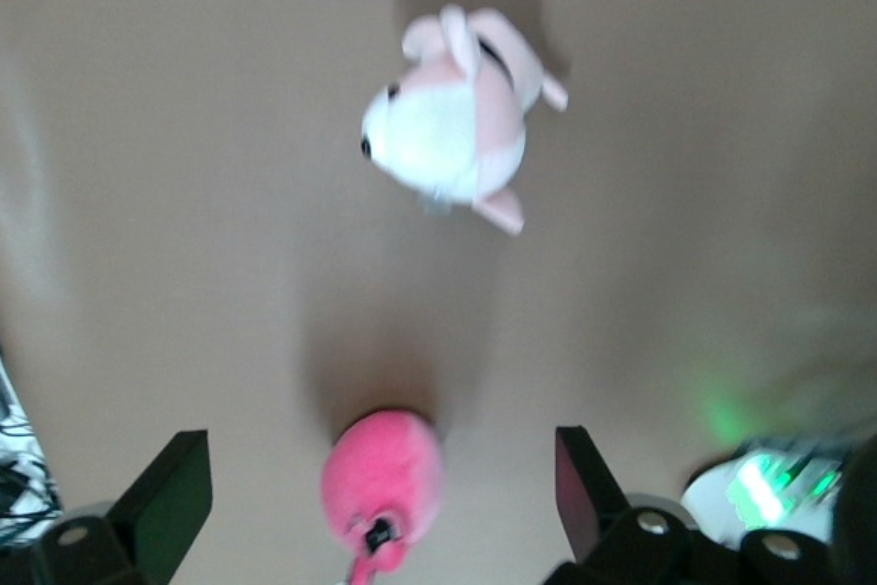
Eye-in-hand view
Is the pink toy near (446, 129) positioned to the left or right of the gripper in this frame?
right
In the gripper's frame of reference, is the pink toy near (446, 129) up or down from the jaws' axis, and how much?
up 95 mm
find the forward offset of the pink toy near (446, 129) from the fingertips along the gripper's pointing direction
233 mm
